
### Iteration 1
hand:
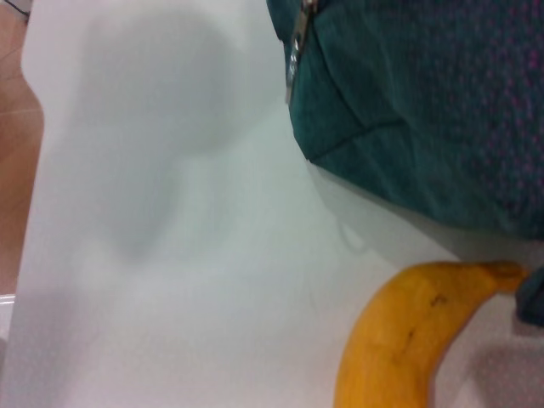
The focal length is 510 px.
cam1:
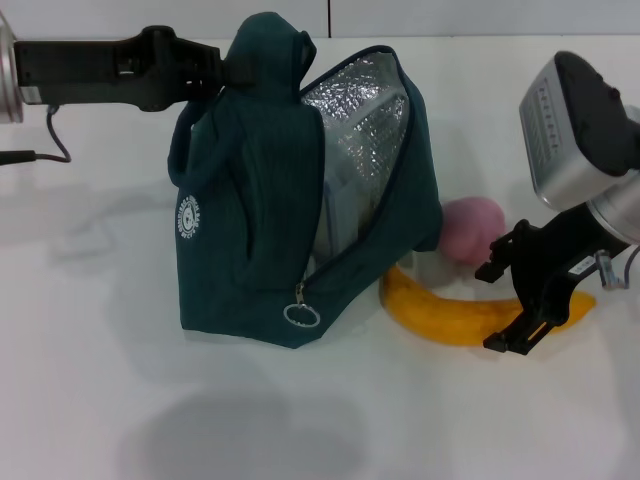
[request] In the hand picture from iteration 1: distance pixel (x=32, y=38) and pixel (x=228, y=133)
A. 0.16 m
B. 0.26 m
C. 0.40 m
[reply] A
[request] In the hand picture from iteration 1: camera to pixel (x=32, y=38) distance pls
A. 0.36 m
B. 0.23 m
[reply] A

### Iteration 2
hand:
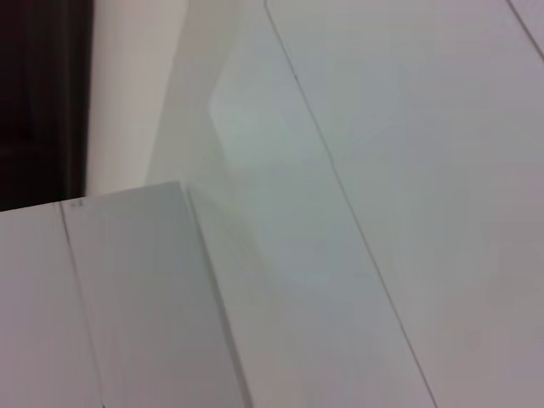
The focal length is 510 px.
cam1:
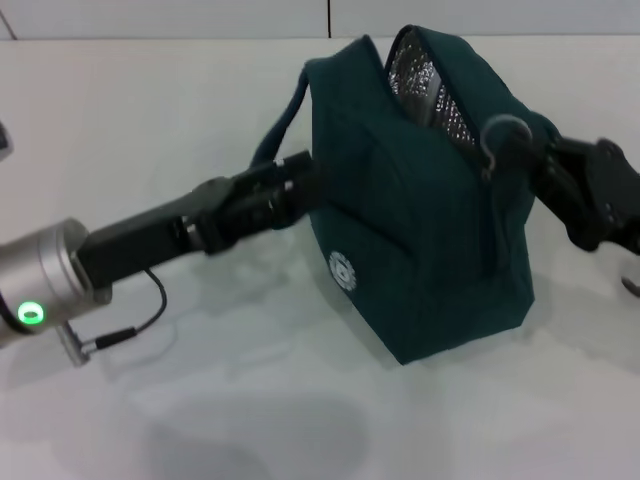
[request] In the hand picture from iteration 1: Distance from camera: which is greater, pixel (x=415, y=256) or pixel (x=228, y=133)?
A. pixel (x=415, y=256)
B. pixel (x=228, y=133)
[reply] B
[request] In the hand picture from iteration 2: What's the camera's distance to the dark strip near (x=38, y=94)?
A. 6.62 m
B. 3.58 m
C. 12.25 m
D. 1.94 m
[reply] B
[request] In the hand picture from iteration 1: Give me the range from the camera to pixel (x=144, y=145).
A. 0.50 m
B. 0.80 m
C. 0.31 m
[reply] C
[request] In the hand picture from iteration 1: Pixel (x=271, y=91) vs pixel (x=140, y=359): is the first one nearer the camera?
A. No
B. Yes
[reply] A
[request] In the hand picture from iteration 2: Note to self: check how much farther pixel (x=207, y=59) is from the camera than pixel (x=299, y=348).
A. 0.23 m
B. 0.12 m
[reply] A
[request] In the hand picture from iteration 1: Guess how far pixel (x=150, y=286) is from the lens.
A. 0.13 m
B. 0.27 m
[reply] B
